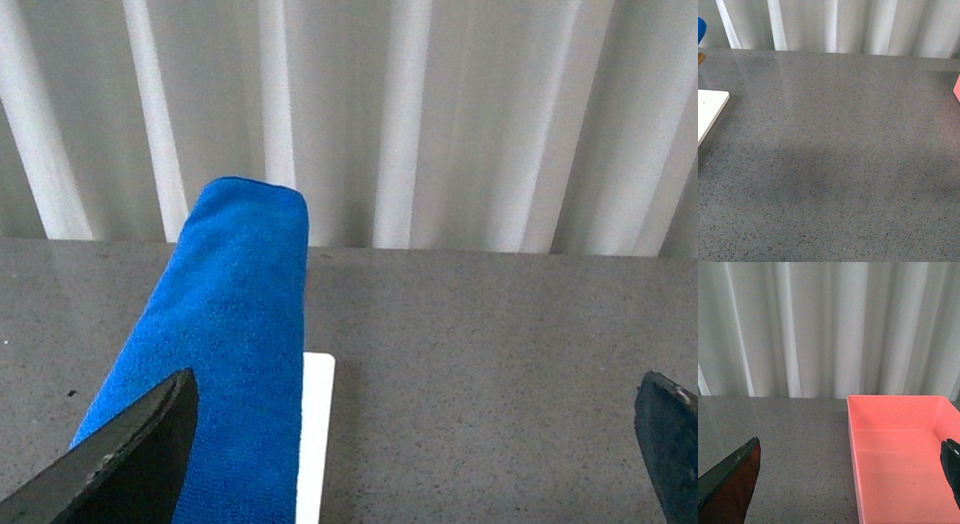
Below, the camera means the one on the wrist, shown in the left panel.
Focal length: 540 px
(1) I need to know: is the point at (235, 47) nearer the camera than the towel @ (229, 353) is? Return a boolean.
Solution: false
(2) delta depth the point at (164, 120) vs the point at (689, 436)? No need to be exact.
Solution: 537 mm
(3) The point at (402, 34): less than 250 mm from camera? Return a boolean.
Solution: false
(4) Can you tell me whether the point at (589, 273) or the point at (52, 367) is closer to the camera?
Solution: the point at (52, 367)
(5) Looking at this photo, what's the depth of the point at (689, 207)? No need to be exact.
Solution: 709 mm
